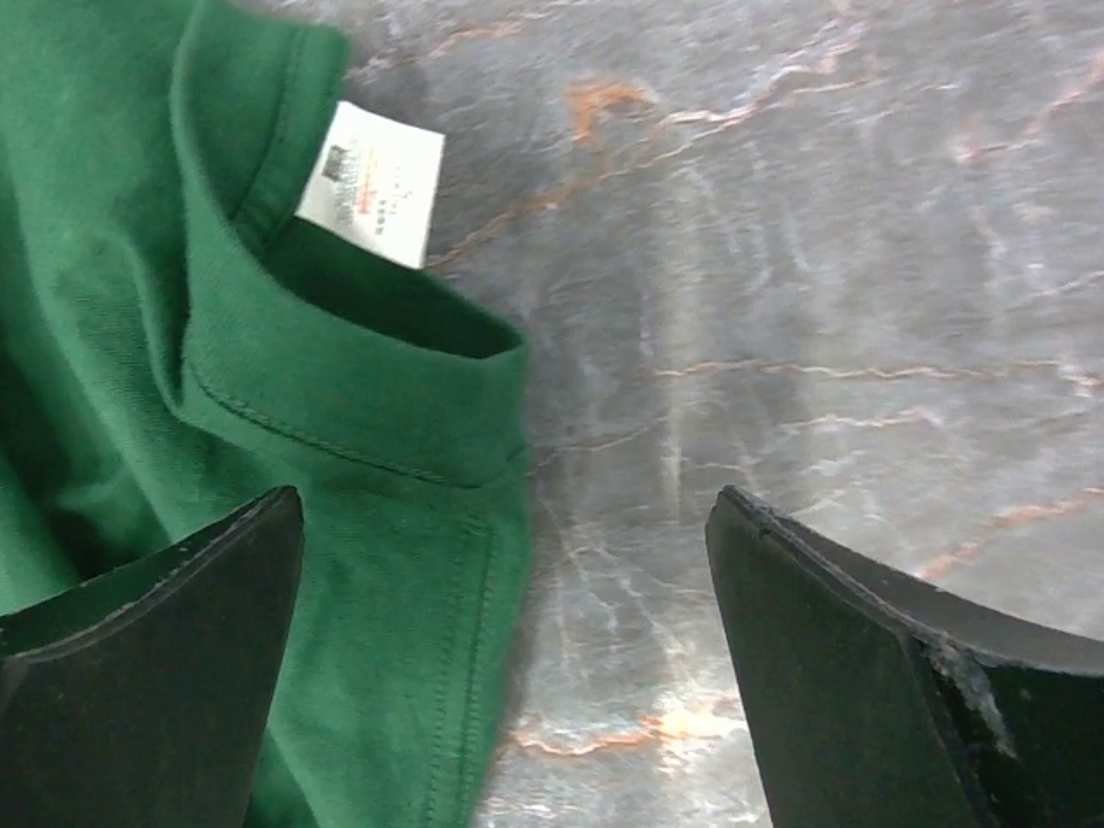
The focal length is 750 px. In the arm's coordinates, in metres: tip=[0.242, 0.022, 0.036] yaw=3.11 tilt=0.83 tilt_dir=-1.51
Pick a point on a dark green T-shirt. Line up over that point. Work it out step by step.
Dark green T-shirt: pixel (97, 352)
Going straight down, the gripper lands at: (507, 494)
Offset right in the picture: about -0.079 m
Offset up in the picture: about 0.030 m
Picture right, in the arm's axes = (cos(yaw), sin(yaw)) = (cos(3.11), sin(3.11)) = (-1.000, 0.032)
Picture up, in the arm's axes = (-sin(yaw), cos(yaw)) = (-0.032, -1.000)
Move = offset right * picture right + offset up * picture up = -0.079 * (-1.000, 0.032) + 0.030 * (-0.032, -1.000) = (0.078, -0.033) m
Goal = tip + move = (0.242, 0.022) + (0.078, -0.033) = (0.320, -0.011) m
Distance to move = sqrt(0.078^2 + (-0.033)^2) = 0.085 m
Already lined up (within 0.02 m)? 0.085 >= 0.02, so no
